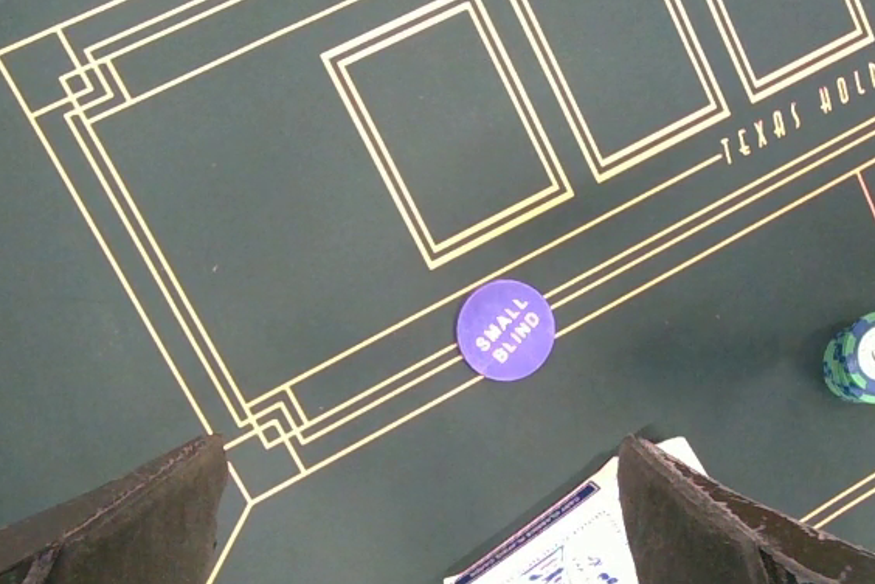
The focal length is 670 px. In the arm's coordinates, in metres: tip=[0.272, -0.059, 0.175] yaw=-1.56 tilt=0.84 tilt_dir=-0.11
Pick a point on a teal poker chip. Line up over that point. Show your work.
Teal poker chip: at (855, 373)
Spot straight below the gripper: (389, 390)
Offset right in the picture ≈ 0.224 m
Offset up in the picture ≈ 0.008 m
Picture right, in the arm's axes = (cos(yaw), sin(yaw)) = (cos(-1.56), sin(-1.56)) = (0.011, -1.000)
Picture up, in the arm's axes = (-sin(yaw), cos(yaw)) = (1.000, 0.011)
Move = offset right * picture right + offset up * picture up = 0.224 * (0.011, -1.000) + 0.008 * (1.000, 0.011) = (0.010, -0.224) m
New position = tip + move = (0.272, -0.059) + (0.010, -0.224) = (0.282, -0.283) m
Length of the move = sqrt(0.010^2 + (-0.224)^2) = 0.224 m
Lined up before moving (within 0.02 m)? 0.224 >= 0.02, so no
